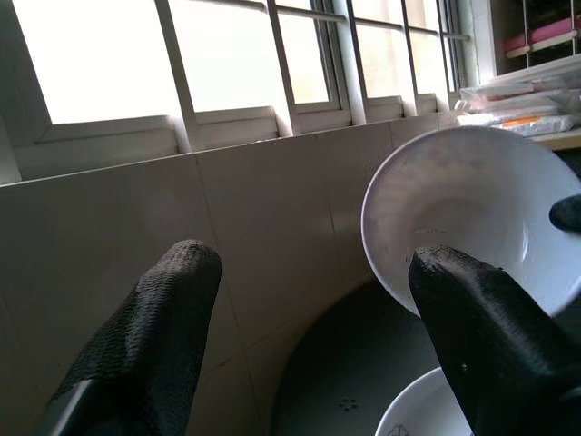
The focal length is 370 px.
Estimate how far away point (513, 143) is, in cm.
24.3
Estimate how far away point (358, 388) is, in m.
0.35
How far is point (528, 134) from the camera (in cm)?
72.4
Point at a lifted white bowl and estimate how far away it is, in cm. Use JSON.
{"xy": [463, 213], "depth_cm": 27.1}
